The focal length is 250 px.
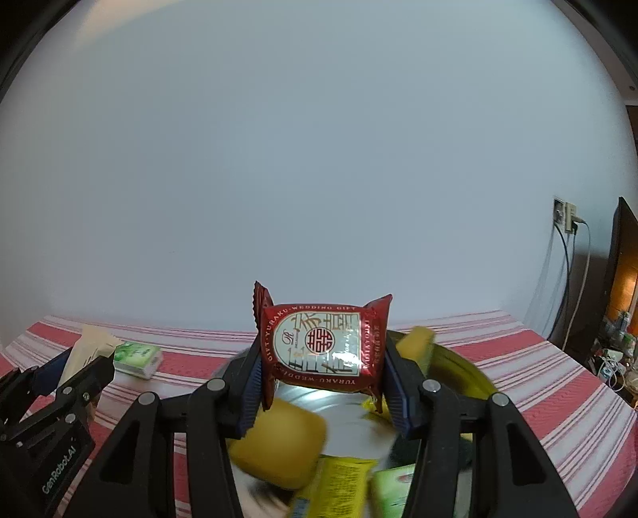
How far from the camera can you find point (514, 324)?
412 mm

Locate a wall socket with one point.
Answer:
(564, 217)

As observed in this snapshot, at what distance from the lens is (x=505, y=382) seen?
0.253 meters

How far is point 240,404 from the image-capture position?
0.232 ft

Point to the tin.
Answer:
[471, 371]

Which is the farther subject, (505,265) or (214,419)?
(505,265)

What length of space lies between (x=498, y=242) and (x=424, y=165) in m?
0.250

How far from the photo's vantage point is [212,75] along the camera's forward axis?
0.293 metres

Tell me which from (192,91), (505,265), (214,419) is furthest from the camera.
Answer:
(505,265)

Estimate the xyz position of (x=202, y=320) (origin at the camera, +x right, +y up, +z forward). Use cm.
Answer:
(-22.2, -9.7, 43.4)

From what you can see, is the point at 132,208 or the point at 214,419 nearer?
the point at 214,419

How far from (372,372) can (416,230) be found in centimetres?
36.6

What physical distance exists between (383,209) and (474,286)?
272 millimetres

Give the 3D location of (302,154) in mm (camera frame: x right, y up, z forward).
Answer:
(-24, 181, 357)

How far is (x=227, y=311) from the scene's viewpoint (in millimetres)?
432

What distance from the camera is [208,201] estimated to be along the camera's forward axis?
14.46 inches

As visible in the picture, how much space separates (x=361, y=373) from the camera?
3.46 inches

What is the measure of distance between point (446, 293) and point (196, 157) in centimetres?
52.3

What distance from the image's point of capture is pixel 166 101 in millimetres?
297

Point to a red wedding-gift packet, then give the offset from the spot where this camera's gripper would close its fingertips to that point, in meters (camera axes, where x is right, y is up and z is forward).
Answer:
(323,345), offset (0.001, 0.007, -0.036)
